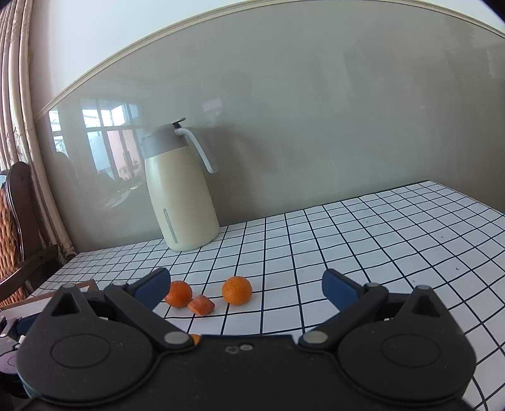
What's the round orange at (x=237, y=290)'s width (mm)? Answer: 39 mm.
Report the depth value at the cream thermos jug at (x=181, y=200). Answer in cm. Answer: 46.6 cm.
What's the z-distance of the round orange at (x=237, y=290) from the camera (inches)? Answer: 11.2 in.
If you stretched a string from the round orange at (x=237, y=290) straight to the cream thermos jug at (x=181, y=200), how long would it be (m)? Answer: 0.250 m.
